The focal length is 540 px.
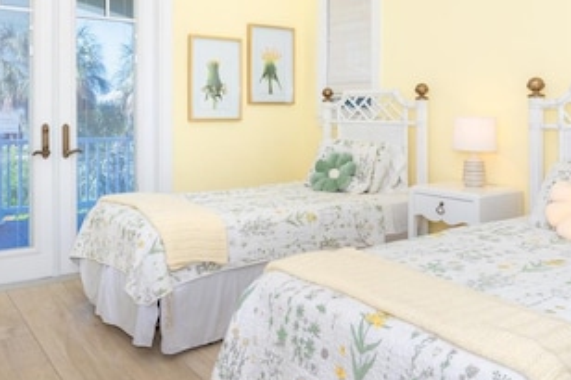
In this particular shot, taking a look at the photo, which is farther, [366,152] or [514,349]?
[366,152]

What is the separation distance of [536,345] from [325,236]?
5.86 ft

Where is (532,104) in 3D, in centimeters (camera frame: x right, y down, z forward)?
(137, -49, 302)

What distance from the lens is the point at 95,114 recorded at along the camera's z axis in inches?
149

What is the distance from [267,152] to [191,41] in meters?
1.16

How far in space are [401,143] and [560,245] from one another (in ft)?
5.34

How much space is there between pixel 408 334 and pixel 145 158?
9.75 feet

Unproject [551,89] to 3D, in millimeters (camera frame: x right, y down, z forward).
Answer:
(1484, -577, 3031)

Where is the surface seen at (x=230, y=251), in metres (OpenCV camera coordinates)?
(-0.28, 0.29, 2.78)

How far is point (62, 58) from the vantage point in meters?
3.55

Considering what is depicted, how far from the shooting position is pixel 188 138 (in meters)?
4.13

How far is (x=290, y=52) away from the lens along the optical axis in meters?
4.61

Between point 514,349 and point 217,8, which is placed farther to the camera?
point 217,8

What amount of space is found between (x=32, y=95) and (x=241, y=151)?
167 cm

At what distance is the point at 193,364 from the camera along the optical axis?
2663mm

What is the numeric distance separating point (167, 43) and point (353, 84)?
1.50 metres

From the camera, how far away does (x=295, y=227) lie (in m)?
2.98

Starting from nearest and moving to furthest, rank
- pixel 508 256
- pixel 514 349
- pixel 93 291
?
pixel 514 349
pixel 508 256
pixel 93 291

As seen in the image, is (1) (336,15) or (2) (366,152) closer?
(2) (366,152)

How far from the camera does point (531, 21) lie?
3062 millimetres

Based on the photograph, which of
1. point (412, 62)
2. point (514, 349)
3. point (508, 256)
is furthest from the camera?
point (412, 62)

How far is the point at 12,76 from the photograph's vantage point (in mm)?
3422

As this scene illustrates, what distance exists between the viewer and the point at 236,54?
4.28m
